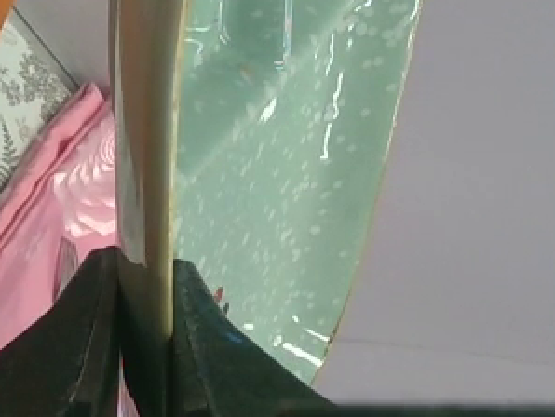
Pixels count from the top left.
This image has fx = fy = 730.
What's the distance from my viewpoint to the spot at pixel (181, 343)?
The camera is 3.9 inches from the spot at pixel (181, 343).

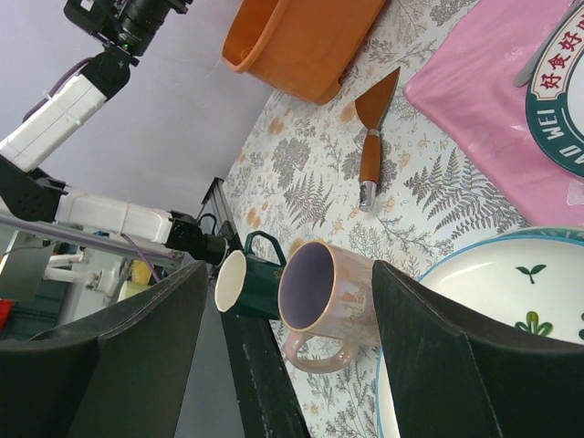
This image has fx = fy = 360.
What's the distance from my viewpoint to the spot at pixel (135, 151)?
The camera is 36.3 inches from the spot at pixel (135, 151).

